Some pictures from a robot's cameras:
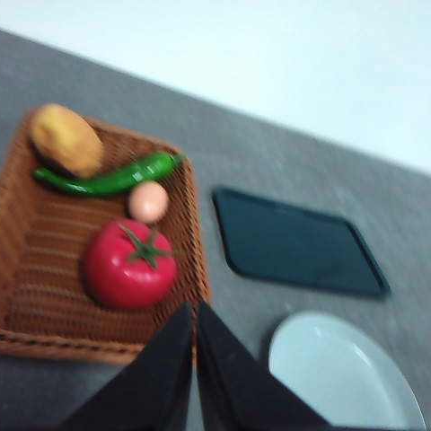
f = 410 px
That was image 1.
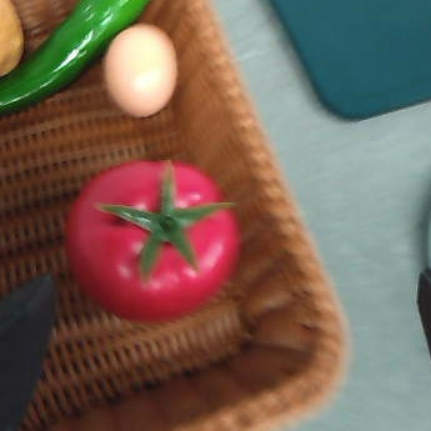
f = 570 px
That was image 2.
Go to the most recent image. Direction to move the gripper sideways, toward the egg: left.
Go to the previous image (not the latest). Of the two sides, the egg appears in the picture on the left.
